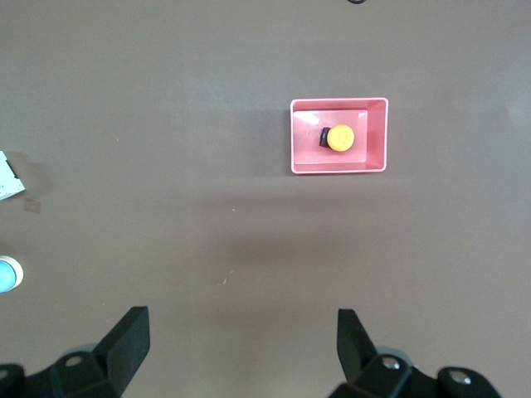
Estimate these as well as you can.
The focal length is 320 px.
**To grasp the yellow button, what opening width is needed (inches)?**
1.6 in

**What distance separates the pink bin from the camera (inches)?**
21.3 in

